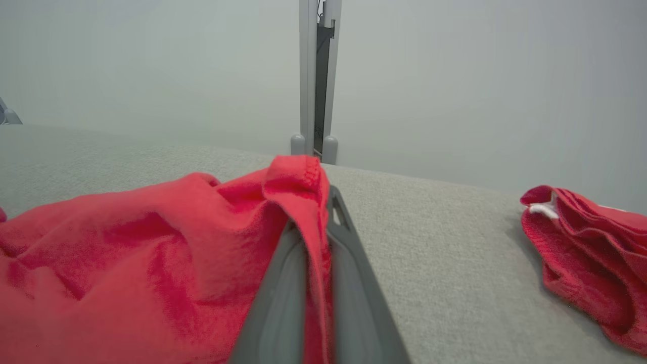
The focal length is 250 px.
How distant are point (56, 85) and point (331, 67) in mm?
827

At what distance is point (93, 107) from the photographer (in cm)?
71.2

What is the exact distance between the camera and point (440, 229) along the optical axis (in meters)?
0.233

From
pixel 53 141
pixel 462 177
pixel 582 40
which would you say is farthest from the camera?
pixel 462 177

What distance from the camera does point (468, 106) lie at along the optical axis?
54.4 centimetres

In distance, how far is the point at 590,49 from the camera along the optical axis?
43.4 centimetres

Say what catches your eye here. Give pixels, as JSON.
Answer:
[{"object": "garment", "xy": [142, 253]}]

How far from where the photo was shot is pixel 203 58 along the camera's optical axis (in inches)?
22.58

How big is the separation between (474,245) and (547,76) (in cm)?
50.4

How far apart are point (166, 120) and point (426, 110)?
2.303ft

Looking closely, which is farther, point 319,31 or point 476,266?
point 319,31

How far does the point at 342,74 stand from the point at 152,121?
56.5cm

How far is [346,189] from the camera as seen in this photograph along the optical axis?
0.277 metres

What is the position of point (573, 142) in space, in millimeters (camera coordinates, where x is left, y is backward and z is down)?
(-579, -544, -130)

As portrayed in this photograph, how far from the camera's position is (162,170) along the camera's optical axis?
0.912 ft

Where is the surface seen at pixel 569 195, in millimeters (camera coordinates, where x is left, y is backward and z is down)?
(-208, -200, -2)

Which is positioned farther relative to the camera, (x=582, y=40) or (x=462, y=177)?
(x=462, y=177)

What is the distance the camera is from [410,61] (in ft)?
1.681
